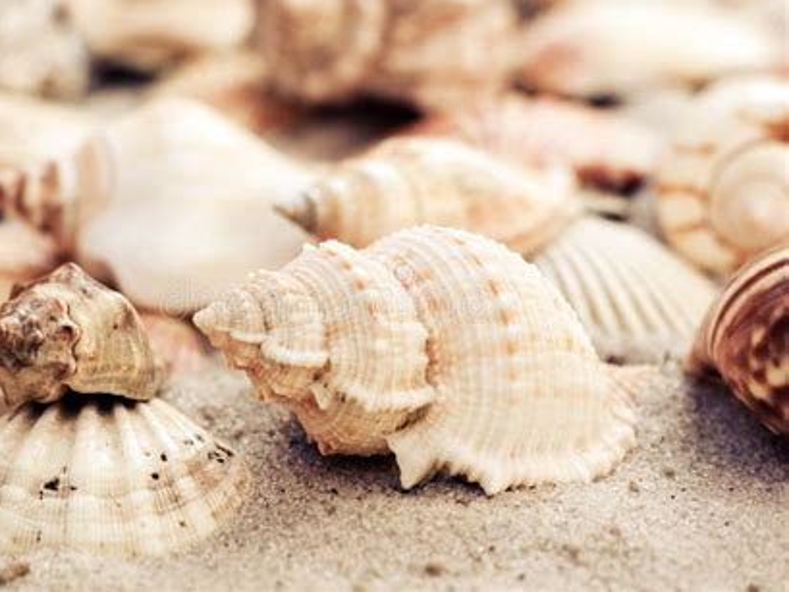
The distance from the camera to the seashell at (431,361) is twenty centimetres.
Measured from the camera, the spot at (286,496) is twenty-one centimetres away.
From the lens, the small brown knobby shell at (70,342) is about twenty centimetres away.
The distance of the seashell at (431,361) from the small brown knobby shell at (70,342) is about four centimetres.
